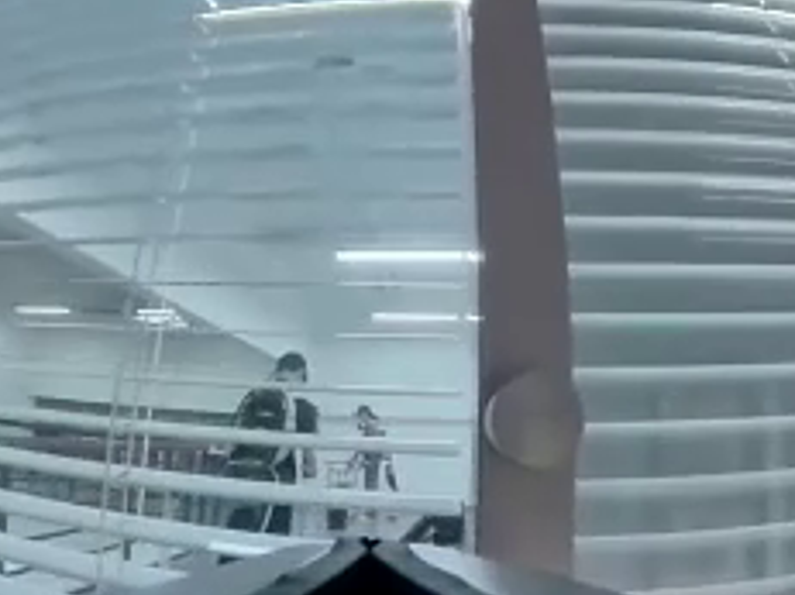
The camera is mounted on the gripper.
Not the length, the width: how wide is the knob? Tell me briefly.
3.2 cm
